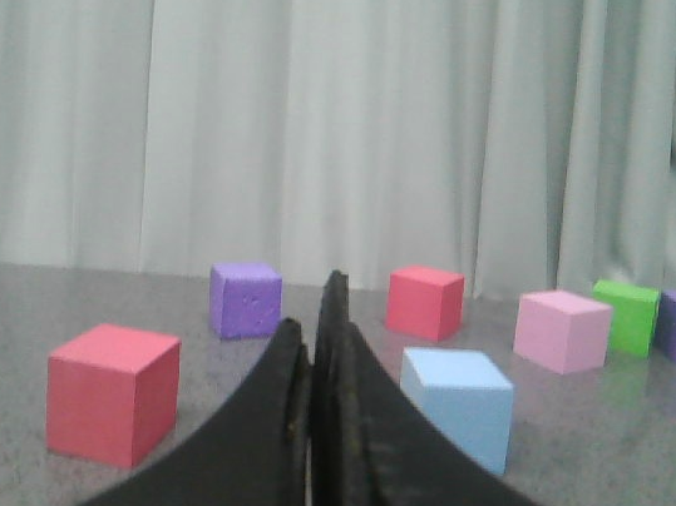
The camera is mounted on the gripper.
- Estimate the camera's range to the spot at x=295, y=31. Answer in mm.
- 771 millimeters
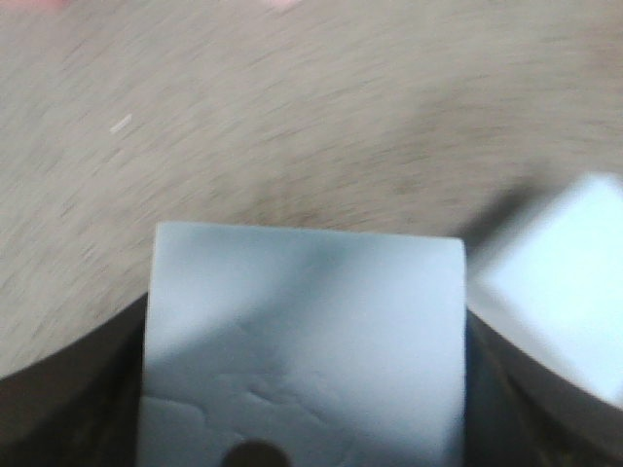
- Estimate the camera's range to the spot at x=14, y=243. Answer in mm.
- 234 millimeters
